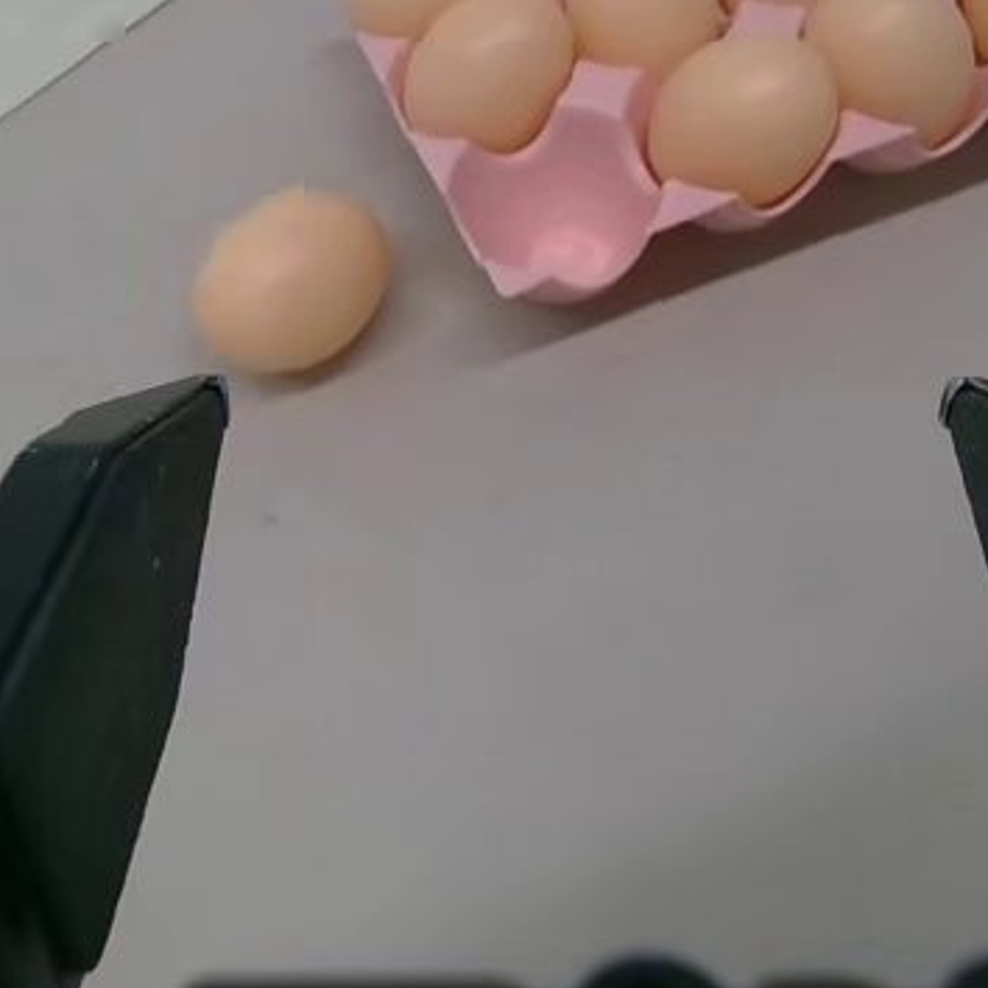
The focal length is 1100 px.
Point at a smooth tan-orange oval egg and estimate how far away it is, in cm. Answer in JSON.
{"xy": [487, 76], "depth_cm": 26.0}
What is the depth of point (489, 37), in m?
0.26
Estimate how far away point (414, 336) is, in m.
0.26
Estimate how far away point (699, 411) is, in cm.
24.2
